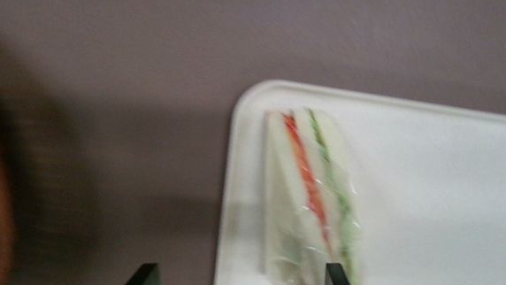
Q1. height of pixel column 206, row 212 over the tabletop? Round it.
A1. 0 cm.

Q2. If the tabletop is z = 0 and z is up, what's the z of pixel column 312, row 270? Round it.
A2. 7 cm.

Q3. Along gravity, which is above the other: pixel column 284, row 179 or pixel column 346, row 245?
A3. Pixel column 346, row 245.

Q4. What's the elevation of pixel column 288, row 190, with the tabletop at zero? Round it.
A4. 4 cm.

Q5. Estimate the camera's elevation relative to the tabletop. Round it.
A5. 27 cm.

